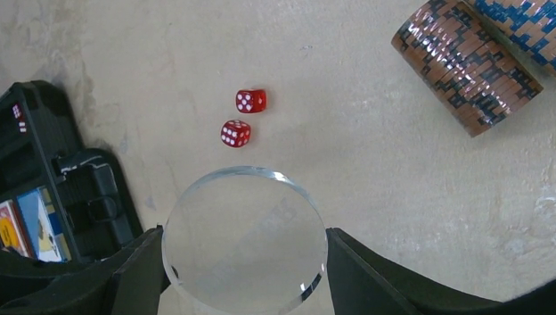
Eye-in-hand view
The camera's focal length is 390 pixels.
[request] Depth estimate for the brown-and-black roll at (466, 63), please.
[1] 489 mm
[2] 306 mm
[3] 191 mm
[reply] 3
[request] Need depth of the brown-and-blue roll at (554, 6) from the camera.
[1] 304 mm
[2] 168 mm
[reply] 2
[request] Which is further into the scene, the point at (551, 30) or the point at (309, 161)?
[1] the point at (309, 161)
[2] the point at (551, 30)
[reply] 1
[request] what depth is the point at (325, 106) at
[1] 41 mm
[2] 278 mm
[3] 77 mm
[4] 147 mm
[reply] 2
[request] How far off is the point at (409, 186) from whoever took this picture?
[1] 173 mm
[2] 76 mm
[3] 115 mm
[4] 262 mm
[reply] 4
[request] How far off is the point at (317, 55) from whoever took this picture?
[1] 175 mm
[2] 272 mm
[3] 423 mm
[4] 657 mm
[reply] 2
